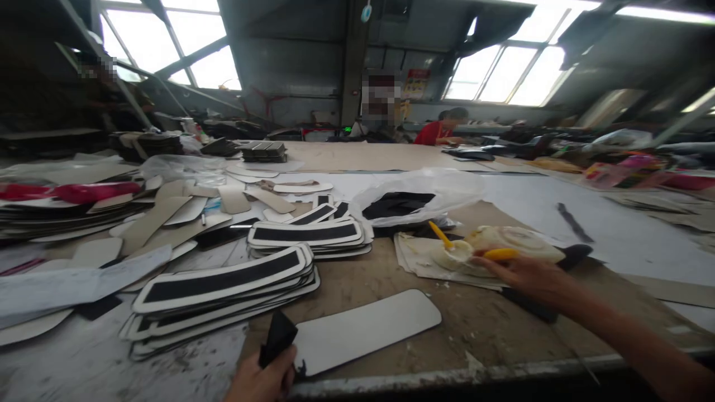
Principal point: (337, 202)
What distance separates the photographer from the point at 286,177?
2.813 feet

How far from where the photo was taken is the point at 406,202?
61.8cm

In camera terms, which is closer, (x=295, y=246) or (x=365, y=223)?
(x=295, y=246)

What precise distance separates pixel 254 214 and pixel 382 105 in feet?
14.858

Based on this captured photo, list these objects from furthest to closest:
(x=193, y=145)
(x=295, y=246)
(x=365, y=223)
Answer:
(x=193, y=145)
(x=365, y=223)
(x=295, y=246)

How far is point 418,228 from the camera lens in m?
0.534

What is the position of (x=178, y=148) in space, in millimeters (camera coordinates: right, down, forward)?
(-916, -413, 1013)

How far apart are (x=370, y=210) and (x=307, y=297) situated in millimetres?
351

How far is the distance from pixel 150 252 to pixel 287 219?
320 millimetres

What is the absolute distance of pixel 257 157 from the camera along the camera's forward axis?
1.033 m

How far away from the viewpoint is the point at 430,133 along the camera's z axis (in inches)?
73.24

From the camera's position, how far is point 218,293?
0.280 metres

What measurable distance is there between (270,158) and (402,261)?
0.999m

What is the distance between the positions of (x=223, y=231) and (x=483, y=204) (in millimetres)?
956

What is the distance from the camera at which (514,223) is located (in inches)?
24.13

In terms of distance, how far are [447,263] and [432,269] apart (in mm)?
38

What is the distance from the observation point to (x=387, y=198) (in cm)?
61.9

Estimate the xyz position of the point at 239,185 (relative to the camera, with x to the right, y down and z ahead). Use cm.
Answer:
(-42.4, -9.4, 76.0)

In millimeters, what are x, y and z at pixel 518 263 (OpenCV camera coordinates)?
(241, 108, 233)

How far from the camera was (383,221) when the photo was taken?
1.301 ft

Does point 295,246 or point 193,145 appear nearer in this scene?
point 295,246

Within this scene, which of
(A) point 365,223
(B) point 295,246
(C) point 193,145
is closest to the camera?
(B) point 295,246
